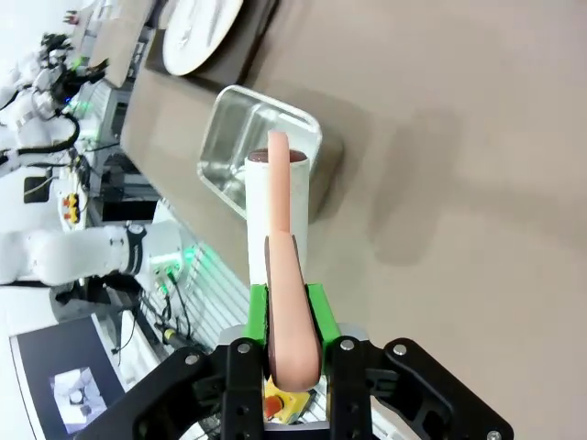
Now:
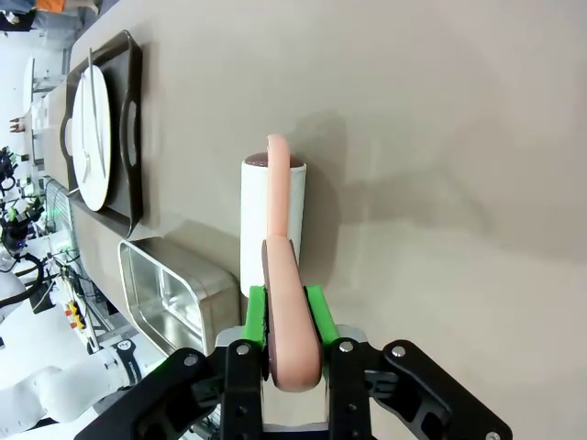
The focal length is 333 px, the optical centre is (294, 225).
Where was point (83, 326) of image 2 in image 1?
[76, 220]
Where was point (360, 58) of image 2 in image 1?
[515, 11]
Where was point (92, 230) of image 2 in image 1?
[155, 103]
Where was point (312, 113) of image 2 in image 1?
[469, 31]
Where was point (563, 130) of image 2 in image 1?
out of view
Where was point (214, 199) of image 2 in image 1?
[348, 74]
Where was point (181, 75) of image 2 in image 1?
out of view
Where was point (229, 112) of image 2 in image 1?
[391, 12]
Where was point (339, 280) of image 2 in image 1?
[457, 156]
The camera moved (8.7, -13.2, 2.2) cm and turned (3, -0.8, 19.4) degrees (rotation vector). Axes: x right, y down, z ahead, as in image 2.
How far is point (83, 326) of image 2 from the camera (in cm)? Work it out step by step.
Same point in image 1: (76, 220)
Lens distortion: too large to triangulate
Depth: about 171.3 cm
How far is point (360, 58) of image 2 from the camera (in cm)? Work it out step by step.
Same point in image 1: (515, 11)
Lens distortion: too large to triangulate
Depth: about 19.5 cm
